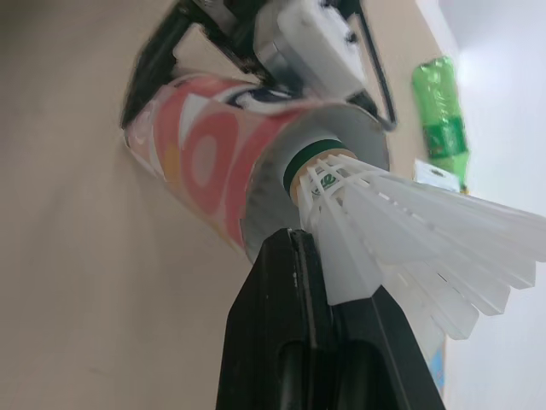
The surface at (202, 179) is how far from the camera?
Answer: Looks like 12.9 cm.
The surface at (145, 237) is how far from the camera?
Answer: 22.1 cm, roughly.
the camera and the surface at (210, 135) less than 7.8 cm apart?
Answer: nope
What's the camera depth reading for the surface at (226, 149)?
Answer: Roughly 11.6 cm.
